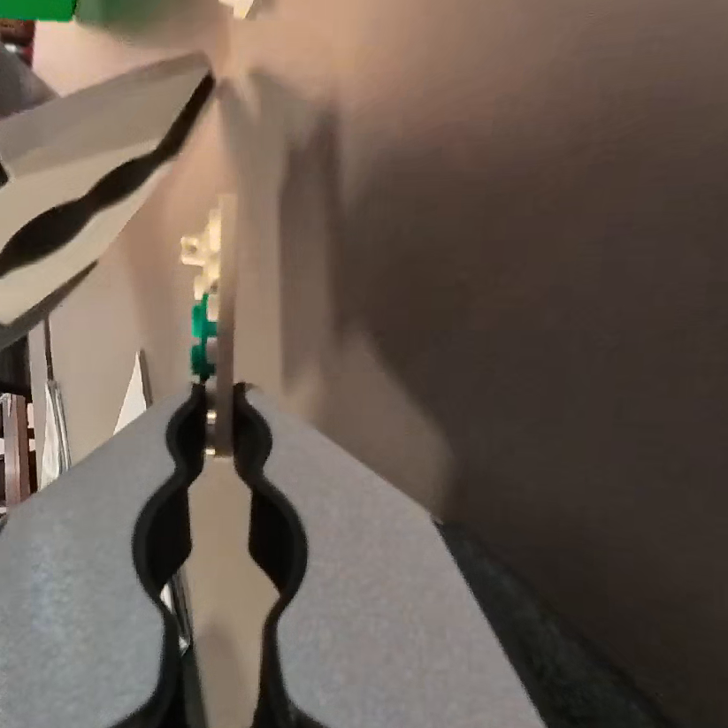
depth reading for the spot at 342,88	15.5 cm.
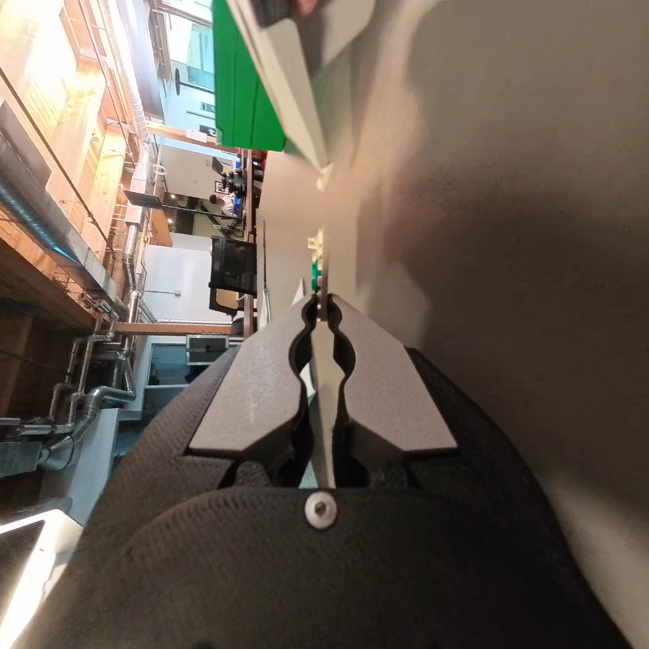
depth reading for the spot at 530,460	7.3 cm.
